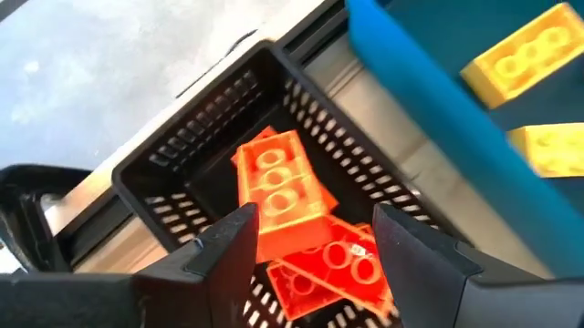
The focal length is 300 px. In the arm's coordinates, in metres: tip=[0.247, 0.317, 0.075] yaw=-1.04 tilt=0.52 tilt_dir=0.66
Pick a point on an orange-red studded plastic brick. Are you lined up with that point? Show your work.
Orange-red studded plastic brick: at (277, 190)
Spot straight below the gripper: (320, 217)
Error right in the picture ≈ -0.020 m
Error up in the picture ≈ 0.013 m
Picture right, in the arm's axes = (cos(yaw), sin(yaw)) = (cos(-1.04), sin(-1.04)) = (0.506, -0.862)
Picture up, in the arm's axes = (-sin(yaw), cos(yaw)) = (0.862, 0.506)
Move = error right × picture right + error up × picture up = -0.020 × (0.506, -0.862) + 0.013 × (0.862, 0.506) = (0.001, 0.024) m
Target = tip + move = (0.247, 0.317) + (0.001, 0.024) = (0.248, 0.341) m
Distance to move = √(0.001² + 0.024²) = 0.024 m
Lined up (within 0.02 m)? 0.024 ≥ 0.02, so no
